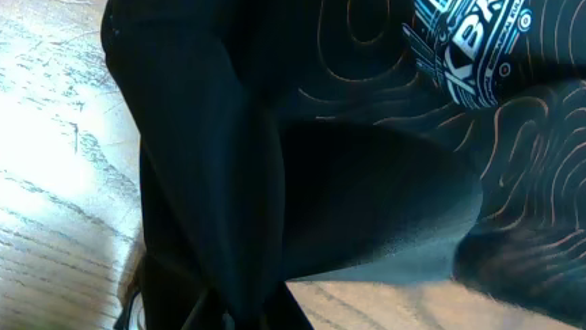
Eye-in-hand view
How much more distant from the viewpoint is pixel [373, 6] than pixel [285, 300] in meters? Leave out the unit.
0.109
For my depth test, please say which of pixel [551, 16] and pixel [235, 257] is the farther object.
pixel [551, 16]
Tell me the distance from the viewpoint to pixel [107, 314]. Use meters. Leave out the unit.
0.205
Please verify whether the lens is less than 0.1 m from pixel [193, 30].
No.
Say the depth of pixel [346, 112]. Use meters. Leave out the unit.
0.201
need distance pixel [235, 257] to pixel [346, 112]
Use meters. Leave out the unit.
0.125
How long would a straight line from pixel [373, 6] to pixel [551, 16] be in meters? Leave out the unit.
0.094
